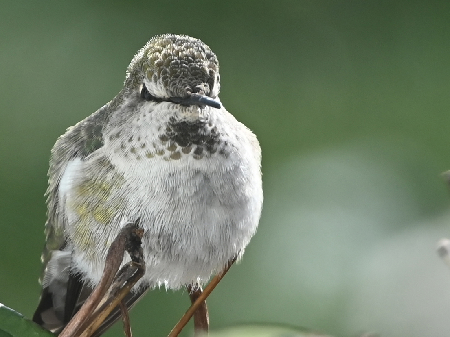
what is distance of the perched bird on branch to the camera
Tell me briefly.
Maybe 25.4 cm.
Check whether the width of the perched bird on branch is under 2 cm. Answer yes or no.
no
